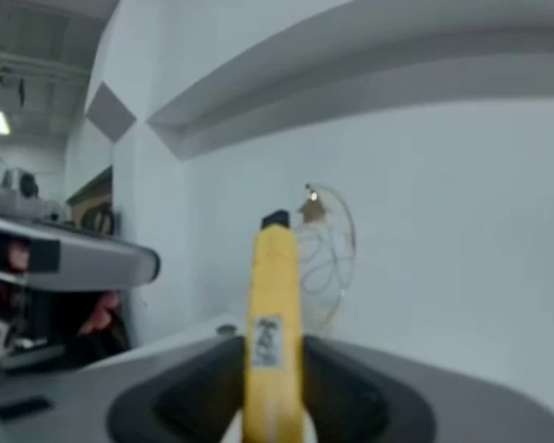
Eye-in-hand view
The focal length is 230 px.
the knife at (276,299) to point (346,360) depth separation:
3.7 cm.
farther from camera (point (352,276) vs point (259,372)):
Point (352,276).
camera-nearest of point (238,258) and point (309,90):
Point (309,90).
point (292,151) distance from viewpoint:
57.4 cm.
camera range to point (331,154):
51.2 cm.
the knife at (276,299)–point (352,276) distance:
42.8 cm.
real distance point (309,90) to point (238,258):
53.1 cm.
